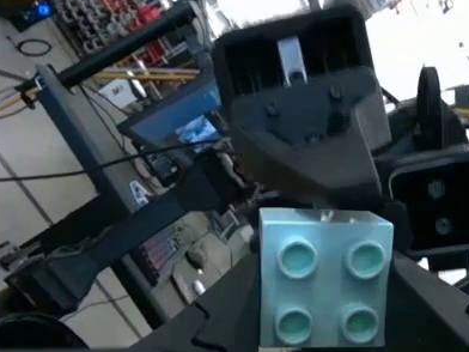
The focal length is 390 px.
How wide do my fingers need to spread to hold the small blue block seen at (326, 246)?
3 cm
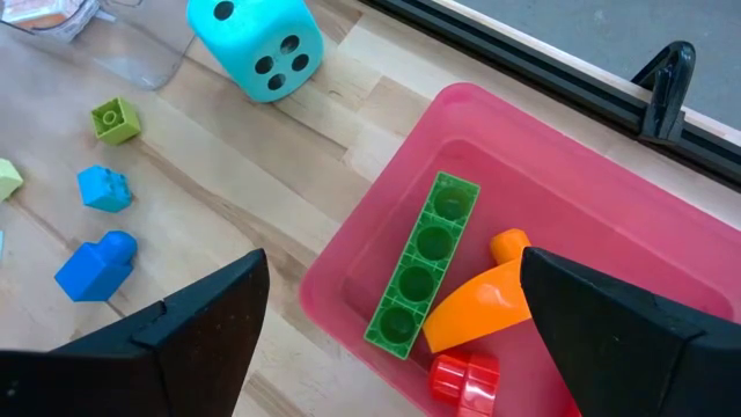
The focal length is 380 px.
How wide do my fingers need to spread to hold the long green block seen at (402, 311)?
3 cm
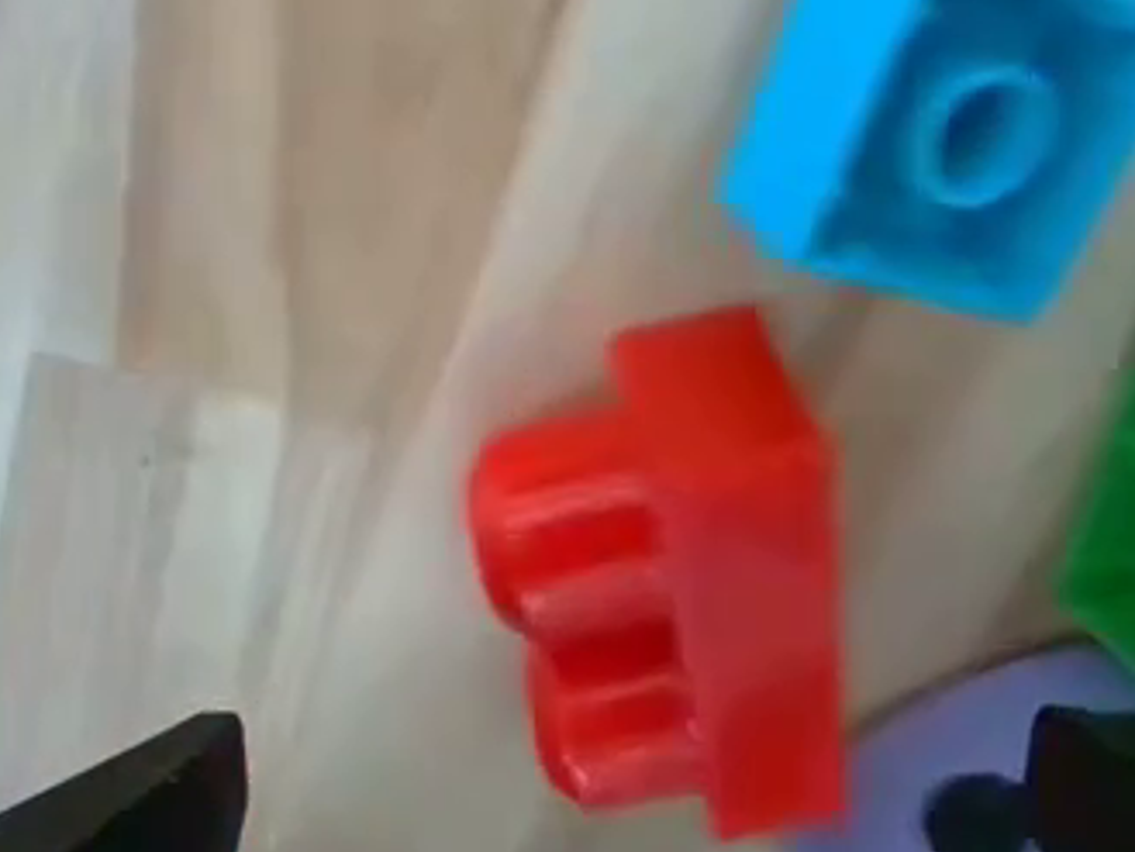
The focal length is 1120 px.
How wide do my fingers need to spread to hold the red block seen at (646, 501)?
4 cm
